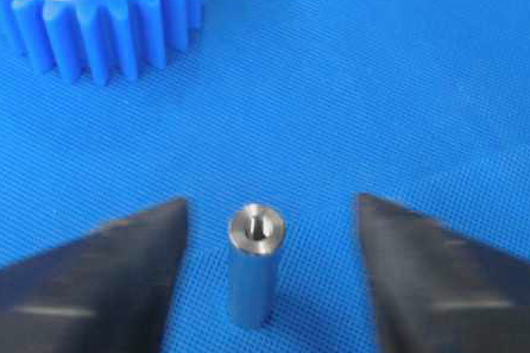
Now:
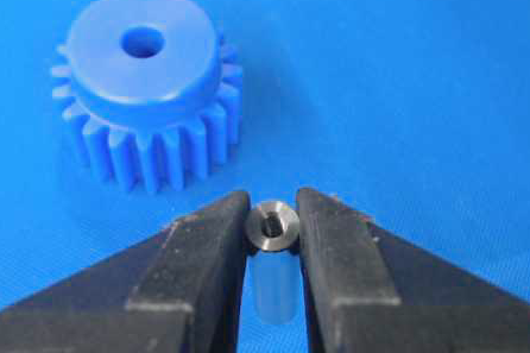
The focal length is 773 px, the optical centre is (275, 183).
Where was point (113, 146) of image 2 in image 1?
[49, 20]
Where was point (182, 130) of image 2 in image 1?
[132, 1]
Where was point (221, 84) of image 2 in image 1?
out of view
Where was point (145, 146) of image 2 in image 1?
[88, 19]
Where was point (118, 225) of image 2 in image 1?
[61, 120]
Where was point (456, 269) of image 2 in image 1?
on the gripper
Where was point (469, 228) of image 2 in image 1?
[470, 116]
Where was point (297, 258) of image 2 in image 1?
moved
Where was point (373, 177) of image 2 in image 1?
[358, 62]
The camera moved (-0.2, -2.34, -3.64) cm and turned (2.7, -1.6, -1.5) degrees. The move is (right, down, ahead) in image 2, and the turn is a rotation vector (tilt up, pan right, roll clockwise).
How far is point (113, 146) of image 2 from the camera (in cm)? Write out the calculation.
In image 1: (49, 20)
Lens distortion: small
Without the rotation = (49, 20) rotated by (-2.7, 1.6, 1.5) degrees = (78, 53)
Parallax in y = 53 - 146 = -93 px
Pixels from centre = 53 - 183 = -130 px
Depth = (focal length * move down - pixels from centre * move ahead) / parallax = (773 * (-2.34) - (-130) * (-3.64)) / (-93) = (-1808.82 - 473.2) / (-93) = -2282.02 / (-93) = 24.5 cm
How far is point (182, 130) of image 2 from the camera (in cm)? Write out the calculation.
In image 1: (132, 1)
Lens distortion: small
Without the rotation = (132, 1) rotated by (-2.7, 1.6, 1.5) degrees = (160, 36)
Parallax in y = 36 - 130 = -94 px
Pixels from centre = 36 - 183 = -147 px
Depth = (focal length * move down - pixels from centre * move ahead) / parallax = (773 * (-2.34) - (-147) * (-3.64)) / (-94) = (-1808.82 - 535.08) / (-94) = -2343.9 / (-94) = 24.9 cm
